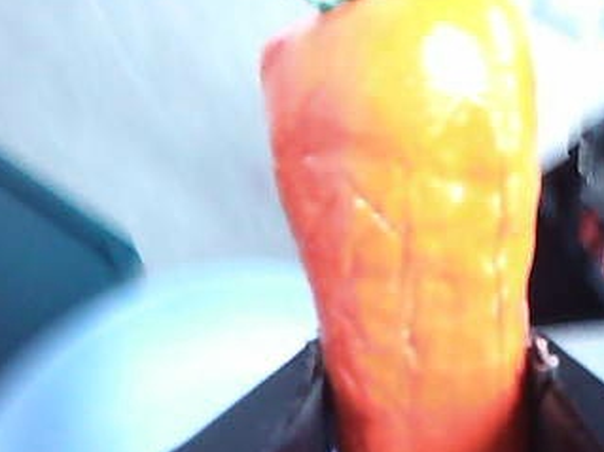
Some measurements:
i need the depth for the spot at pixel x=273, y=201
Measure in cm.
roughly 51 cm
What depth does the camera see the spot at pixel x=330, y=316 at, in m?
roughly 0.11 m
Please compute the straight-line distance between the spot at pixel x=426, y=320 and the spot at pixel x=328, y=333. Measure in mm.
roughly 14 mm
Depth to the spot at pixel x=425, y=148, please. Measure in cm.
roughly 10 cm
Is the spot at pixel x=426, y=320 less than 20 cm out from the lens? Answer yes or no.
yes
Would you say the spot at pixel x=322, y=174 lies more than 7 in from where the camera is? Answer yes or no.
no
